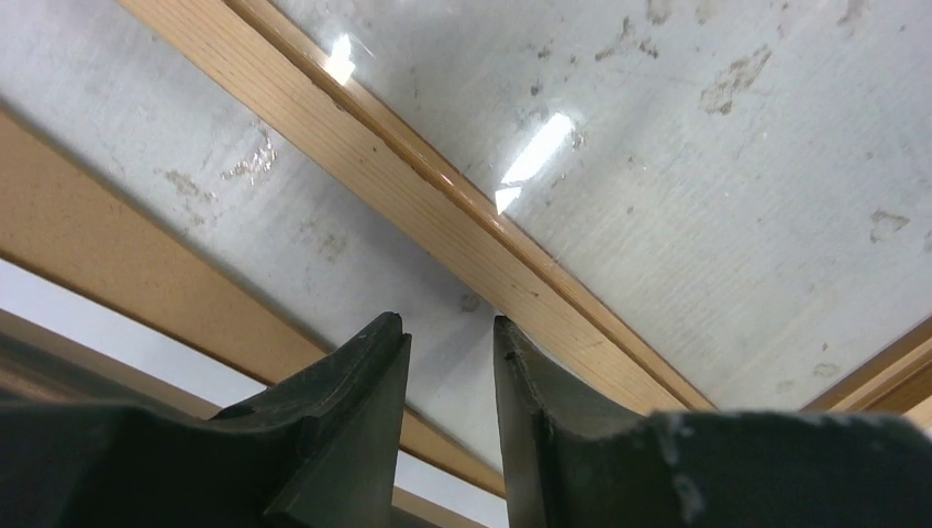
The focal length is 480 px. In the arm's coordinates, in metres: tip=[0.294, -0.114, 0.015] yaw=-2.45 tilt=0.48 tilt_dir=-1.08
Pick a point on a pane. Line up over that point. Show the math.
Pane: at (690, 136)
Spot straight below the gripper: (445, 313)
Error right in the image ≈ 0.073 m
Error up in the image ≈ 0.057 m
Image right, in the arm's axes = (cos(yaw), sin(yaw)) = (cos(-2.45), sin(-2.45)) = (-0.770, -0.638)
Image up, in the arm's axes = (-sin(yaw), cos(yaw)) = (0.638, -0.770)
Move = error right * image right + error up * image up = 0.073 * (-0.770, -0.638) + 0.057 * (0.638, -0.770) = (-0.020, -0.090) m
Target = tip + move = (0.294, -0.114) + (-0.020, -0.090) = (0.274, -0.204) m
Distance to move = sqrt((-0.020)^2 + (-0.090)^2) = 0.092 m
Lined up already (within 0.02 m)? 0.092 >= 0.02, so no
